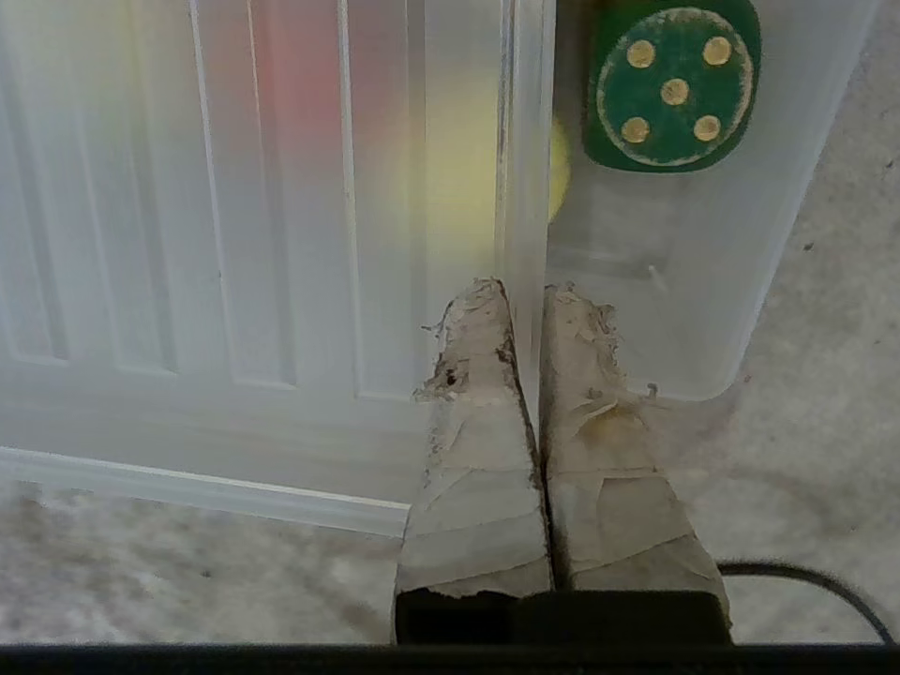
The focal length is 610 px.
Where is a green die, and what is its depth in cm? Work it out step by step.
Position in the image: (675, 50)
Opposite edges: (588, 86), (755, 86)
Span in pixels = 755 - 588 = 167 px
True span ≈ 5.2 cm
Depth = focal length × true span / span in pixels = 610 × 5.2 / 167 = 19.0 cm
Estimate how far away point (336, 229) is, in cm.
21.6
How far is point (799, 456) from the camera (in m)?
0.305
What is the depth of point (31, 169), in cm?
21.6
